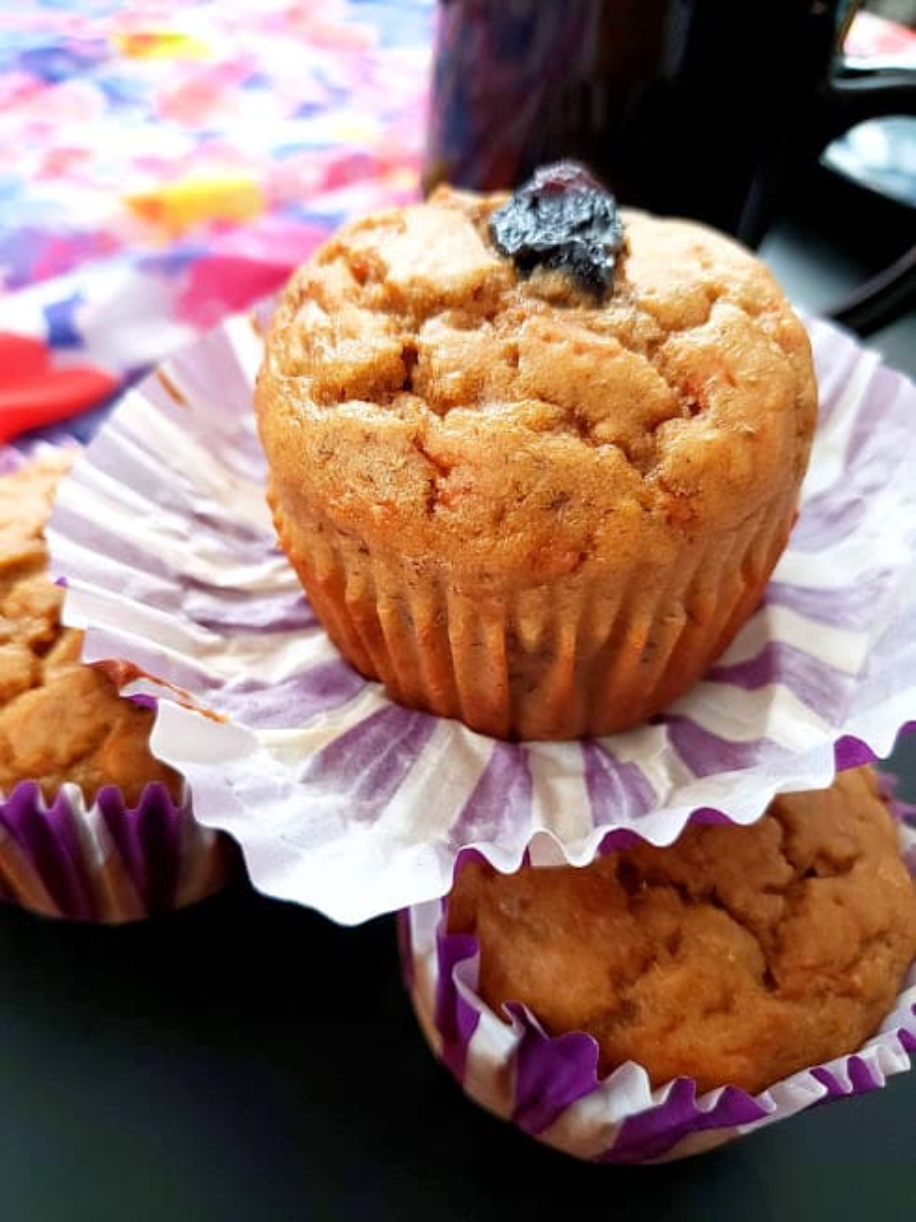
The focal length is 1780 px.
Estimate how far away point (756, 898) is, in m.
0.218
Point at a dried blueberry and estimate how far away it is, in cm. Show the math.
Position in the image: (562, 226)
Opposite edges: (510, 200), (618, 252)
Apparent size = sqrt((618 - 510)^2 + (252 - 200)^2) = 120 px
Physical size: about 1.5 cm
Distance = focal length * physical size / apparent size = 1780 * 1.5 / 120 = 22.2 cm
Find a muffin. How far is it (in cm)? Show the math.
Position in the image: (536, 452)
Opposite edges: (385, 211), (676, 693)
Apparent size = sqrt((676 - 385)^2 + (693 - 211)^2) = 563 px
Physical size: about 6.7 cm
Distance = focal length * physical size / apparent size = 1780 * 6.7 / 563 = 21.2 cm
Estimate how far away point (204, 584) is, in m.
0.242
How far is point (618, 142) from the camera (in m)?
0.278
